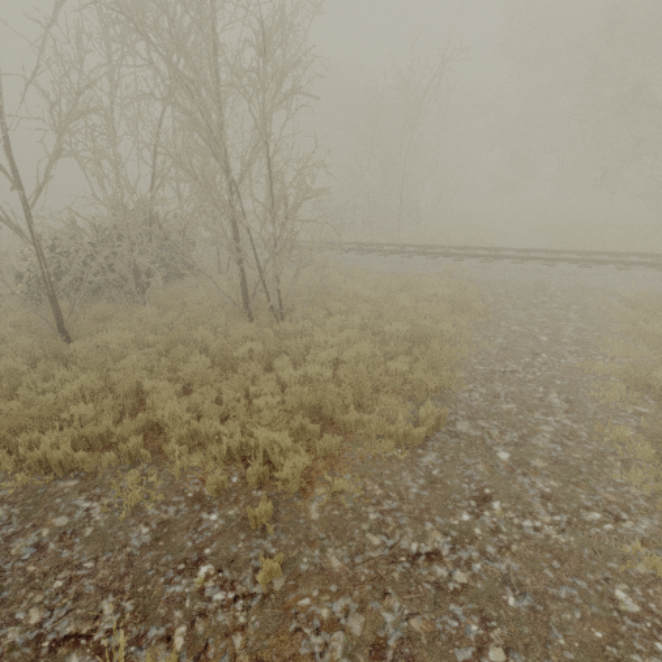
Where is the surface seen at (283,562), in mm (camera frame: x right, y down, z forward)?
(-521, 2514, 4775)

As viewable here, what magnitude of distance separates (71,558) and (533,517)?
5403 mm

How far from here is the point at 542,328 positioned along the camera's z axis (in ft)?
35.6

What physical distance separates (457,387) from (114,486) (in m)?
6.02

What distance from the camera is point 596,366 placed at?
8.50 metres

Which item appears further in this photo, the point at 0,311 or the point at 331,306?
the point at 0,311

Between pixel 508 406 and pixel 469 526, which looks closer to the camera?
pixel 469 526

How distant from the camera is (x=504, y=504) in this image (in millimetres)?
5426

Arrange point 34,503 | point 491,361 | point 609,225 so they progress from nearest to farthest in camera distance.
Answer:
point 34,503, point 491,361, point 609,225

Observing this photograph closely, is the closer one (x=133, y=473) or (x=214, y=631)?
(x=214, y=631)

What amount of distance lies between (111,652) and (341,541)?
2402 mm

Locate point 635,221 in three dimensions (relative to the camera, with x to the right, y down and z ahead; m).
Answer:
(16.79, -6.13, 23.14)

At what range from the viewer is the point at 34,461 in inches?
245

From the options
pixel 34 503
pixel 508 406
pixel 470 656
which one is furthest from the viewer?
pixel 508 406

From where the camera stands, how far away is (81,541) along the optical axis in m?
5.13

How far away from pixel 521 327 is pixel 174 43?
36.1 ft

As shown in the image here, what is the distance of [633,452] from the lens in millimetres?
6237

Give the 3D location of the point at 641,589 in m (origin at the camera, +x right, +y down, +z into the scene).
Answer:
(3.02, 2.50, 4.36)

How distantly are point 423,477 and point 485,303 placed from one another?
8.36 m

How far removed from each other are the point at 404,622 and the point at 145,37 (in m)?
11.7

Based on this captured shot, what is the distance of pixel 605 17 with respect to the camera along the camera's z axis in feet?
64.0

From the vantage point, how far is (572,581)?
175 inches

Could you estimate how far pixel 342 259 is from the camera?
17879 mm
